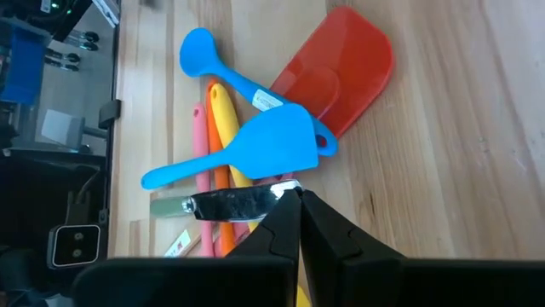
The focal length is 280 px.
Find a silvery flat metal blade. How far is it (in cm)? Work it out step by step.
Position in the image: (234, 203)
Opposite edges: (224, 189), (228, 220)
Span in the image = sqrt((228 - 224)^2 + (220 - 189)^2) = 31 px
Physical span ≈ 1.7 cm
Distance = focal length * physical span / span in the image = 280 * 1.7 / 31 = 15.4 cm
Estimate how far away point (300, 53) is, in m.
0.183
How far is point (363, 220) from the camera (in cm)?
15.0
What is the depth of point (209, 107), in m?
0.226
